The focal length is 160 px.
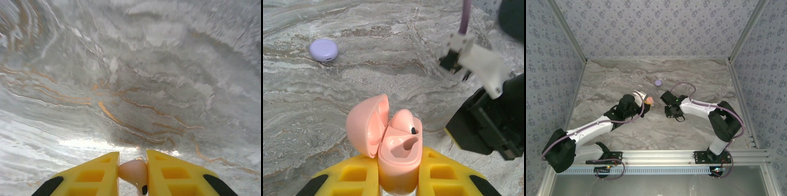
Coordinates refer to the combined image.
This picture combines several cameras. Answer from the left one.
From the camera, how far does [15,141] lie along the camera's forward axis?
0.401 feet

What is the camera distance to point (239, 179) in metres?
0.111

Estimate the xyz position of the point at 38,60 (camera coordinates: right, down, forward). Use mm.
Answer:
(-63, -25, 108)

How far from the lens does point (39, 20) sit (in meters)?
0.103

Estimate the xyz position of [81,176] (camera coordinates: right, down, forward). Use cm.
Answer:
(-2.2, 3.4, 6.9)

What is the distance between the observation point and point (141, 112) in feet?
0.356

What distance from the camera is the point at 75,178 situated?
0.064 m

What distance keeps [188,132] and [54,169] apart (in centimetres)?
10.5

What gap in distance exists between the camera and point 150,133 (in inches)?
4.37

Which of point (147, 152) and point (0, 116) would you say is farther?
point (0, 116)

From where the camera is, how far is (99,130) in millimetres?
114

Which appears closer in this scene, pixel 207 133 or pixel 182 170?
pixel 182 170

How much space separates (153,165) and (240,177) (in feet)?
0.267

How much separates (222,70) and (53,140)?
5.00 inches

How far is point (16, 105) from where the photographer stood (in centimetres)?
11.6

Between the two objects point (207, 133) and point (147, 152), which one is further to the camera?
point (207, 133)

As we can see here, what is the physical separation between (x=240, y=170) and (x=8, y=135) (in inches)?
6.81
